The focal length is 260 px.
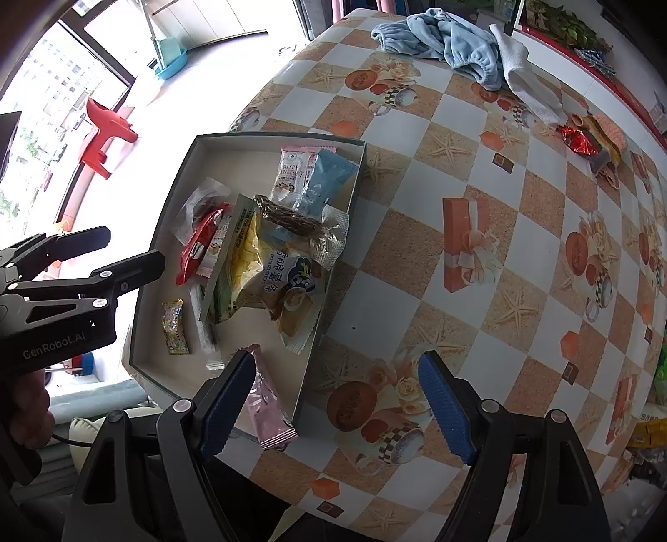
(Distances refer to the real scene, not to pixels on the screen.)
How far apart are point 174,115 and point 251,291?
174.0 centimetres

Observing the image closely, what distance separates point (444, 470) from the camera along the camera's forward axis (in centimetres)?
18.9

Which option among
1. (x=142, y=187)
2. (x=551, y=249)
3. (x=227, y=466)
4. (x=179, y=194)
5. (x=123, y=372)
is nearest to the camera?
(x=551, y=249)

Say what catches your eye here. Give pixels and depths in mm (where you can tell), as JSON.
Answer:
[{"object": "red wrapper", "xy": [577, 140]}, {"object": "white towel", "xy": [525, 84]}, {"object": "pink packet", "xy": [271, 409], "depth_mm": 189}, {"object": "blue cloth", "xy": [450, 42]}]

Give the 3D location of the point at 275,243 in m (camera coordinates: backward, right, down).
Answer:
(-0.189, -0.046, -0.032)

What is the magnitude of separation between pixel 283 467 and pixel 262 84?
1.519m

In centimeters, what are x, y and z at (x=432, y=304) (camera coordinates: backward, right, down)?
(-21.3, 8.4, 1.7)

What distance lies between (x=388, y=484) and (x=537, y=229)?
0.300 metres

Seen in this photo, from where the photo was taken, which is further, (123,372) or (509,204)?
(123,372)

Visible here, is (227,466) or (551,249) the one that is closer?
(551,249)

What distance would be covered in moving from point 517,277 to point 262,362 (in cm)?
25.1

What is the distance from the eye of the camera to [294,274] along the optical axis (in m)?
0.188

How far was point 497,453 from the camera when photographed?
0.169 feet

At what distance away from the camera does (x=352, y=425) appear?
211 mm

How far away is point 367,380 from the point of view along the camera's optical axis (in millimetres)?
215

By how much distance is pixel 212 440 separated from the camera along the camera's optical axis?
0.068 meters

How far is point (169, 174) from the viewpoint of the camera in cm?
105.4

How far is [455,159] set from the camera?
224mm
